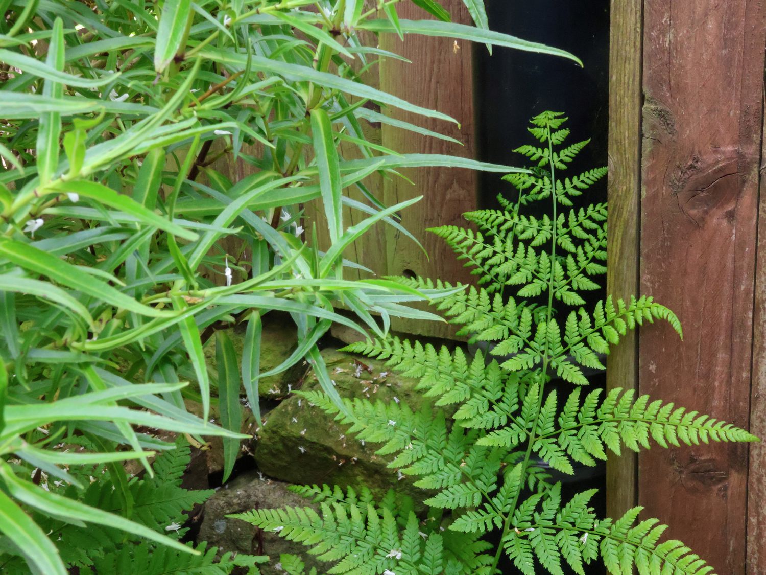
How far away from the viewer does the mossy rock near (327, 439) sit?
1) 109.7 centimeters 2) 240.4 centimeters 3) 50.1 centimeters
1
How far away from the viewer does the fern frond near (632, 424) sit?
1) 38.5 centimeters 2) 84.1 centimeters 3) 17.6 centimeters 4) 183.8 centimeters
2
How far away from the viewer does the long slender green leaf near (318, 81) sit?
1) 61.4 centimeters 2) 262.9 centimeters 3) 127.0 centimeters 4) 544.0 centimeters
1
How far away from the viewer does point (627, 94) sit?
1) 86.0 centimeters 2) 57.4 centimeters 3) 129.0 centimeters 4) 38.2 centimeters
1
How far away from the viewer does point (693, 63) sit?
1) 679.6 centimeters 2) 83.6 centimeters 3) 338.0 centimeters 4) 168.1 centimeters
2
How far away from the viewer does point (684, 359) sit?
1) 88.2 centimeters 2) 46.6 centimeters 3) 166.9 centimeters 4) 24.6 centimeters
1
